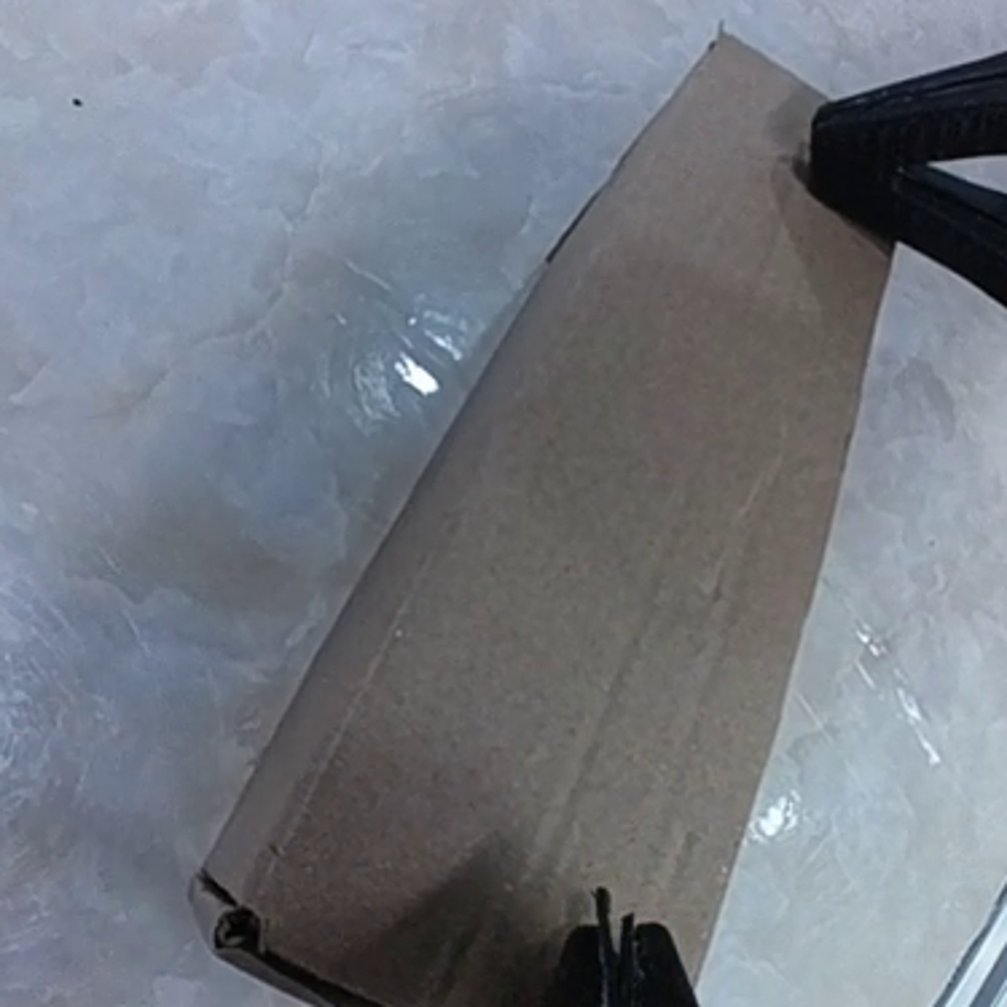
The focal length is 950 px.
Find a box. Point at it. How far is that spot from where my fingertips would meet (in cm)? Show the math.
Where the fingertips would meet: pixel (615, 959), depth ≈ 9.4 cm
Box: pixel (602, 543), depth ≈ 11.9 cm
Ahead = object depth − fingertip depth = 11.9 − 9.4 = 2.5 cm
Right of the fingertips ≈ -0.1 cm
Down from the fingertips ≈ -4.4 cm
Distance = √(ahead² + right² + down²) = √(2.5² + (-0.1)² + (-4.4)²) = 5.1 cm
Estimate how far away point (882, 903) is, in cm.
23.1
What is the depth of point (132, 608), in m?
0.17
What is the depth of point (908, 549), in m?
0.28
